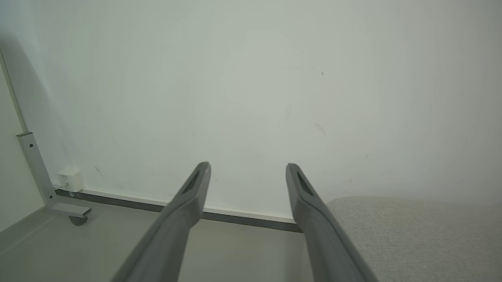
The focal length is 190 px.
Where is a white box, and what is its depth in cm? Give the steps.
Position in the image: (68, 175)
Endpoints: (68, 168), (73, 192)
Size in the image = sqrt((73 - 68)^2 + (192 - 168)^2) = 25 px
Real size: about 10.7 cm
Distance from the camera = focal length * real size / size in the image = 190 * 10.7 / 25 = 81.3 cm
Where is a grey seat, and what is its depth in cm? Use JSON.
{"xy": [424, 240], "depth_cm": 29.1}
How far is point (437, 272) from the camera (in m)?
0.241
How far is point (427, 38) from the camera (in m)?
0.469
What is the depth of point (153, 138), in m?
0.721
